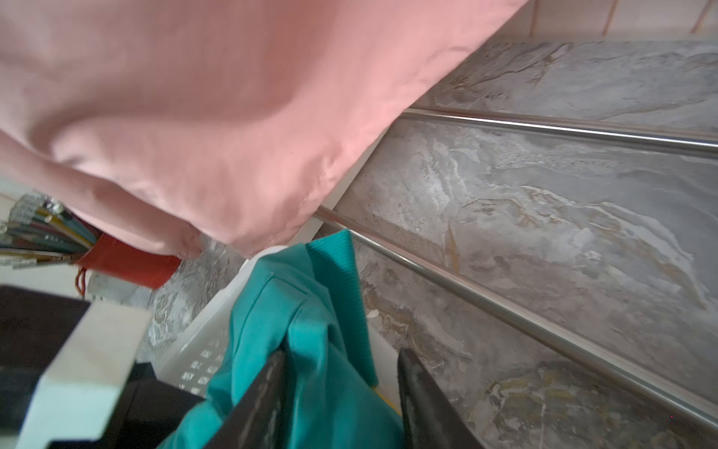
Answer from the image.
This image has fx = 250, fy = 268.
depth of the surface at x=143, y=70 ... 5.2in
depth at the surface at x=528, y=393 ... 6.7in
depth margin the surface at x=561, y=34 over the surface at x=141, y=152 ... 5.4in
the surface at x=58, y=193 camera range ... 7.6in
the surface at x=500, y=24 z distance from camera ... 6.7in
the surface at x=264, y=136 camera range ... 7.4in
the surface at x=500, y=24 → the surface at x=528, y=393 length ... 9.2in
